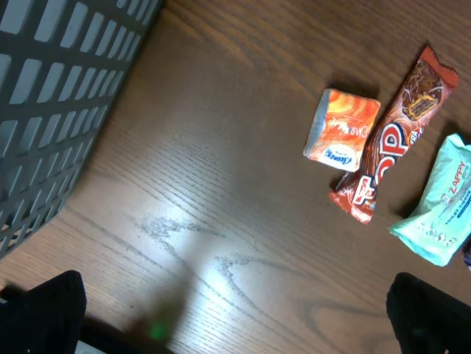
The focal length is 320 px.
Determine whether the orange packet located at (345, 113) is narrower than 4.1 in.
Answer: yes
